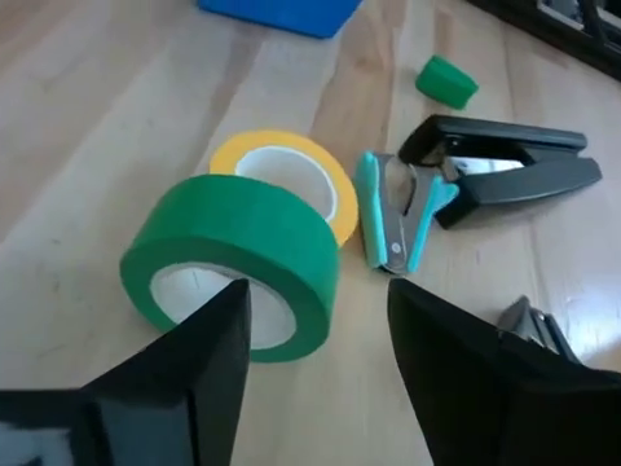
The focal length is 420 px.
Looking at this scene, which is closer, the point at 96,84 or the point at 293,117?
the point at 96,84

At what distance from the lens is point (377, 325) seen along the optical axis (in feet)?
0.58

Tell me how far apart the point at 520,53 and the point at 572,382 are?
39.6cm

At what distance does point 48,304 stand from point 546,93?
384mm

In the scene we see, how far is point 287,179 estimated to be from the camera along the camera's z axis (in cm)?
18.5

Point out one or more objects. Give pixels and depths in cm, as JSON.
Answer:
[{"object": "black stapler", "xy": [511, 149], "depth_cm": 23.7}, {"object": "green tape roll", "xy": [239, 259], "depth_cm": 10.5}, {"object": "teal staple remover", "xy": [396, 227], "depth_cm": 19.0}, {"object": "flat yellow roll", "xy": [298, 175], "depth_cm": 18.3}]

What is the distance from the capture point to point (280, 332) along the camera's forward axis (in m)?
0.13

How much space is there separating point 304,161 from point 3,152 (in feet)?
0.38

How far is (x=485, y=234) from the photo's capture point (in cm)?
23.2

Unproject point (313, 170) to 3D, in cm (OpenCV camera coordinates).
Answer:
(0.1, -2.7, 17.9)

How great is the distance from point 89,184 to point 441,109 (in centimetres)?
22.2

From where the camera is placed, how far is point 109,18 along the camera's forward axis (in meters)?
0.21

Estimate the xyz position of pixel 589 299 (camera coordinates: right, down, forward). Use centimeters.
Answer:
(15.1, 3.6, 23.6)

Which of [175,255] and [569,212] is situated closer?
[175,255]

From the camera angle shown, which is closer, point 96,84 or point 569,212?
point 96,84

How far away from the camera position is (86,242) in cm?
14.8

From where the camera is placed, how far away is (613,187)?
0.31 meters

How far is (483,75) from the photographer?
0.33m
